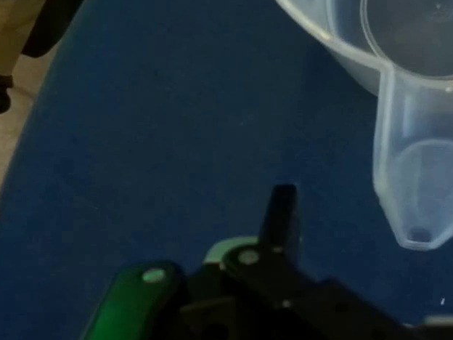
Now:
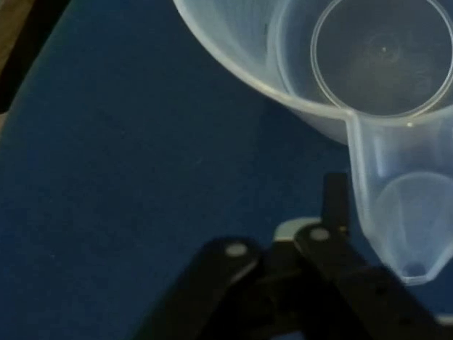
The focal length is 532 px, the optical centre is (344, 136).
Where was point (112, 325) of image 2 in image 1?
hidden
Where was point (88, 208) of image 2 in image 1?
[132, 163]
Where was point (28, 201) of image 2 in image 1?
[72, 152]
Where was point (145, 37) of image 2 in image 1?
out of view
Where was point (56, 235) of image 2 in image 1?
[100, 188]
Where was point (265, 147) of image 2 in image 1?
[311, 111]
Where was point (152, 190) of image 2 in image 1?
[196, 149]
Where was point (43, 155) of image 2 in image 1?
[87, 106]
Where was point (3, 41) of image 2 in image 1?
out of view
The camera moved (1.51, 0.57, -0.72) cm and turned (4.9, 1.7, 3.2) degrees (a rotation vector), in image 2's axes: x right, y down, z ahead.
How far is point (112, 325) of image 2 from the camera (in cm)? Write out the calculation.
Same point in image 1: hidden, so can't triangulate
Depth ≈ 24.2 cm
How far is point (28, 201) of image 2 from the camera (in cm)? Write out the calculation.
Same point in image 1: (72, 152)
Lens distortion: small
Corrected for the turn = (72, 152) rotated by (-4.9, -1.7, -3.2) degrees = (52, 214)
Parallax in x = 52 − 28 = 24 px
Pixels from centre = 52 − 344 = -292 px
Depth = (focal length × move right − pixels from centre × move ahead) / parallax = (532 × 1.51 − (-292) × (-0.72)) / 24 = (803.32 − 210.24) / 24 = 593.08 / 24 = 24.7 cm
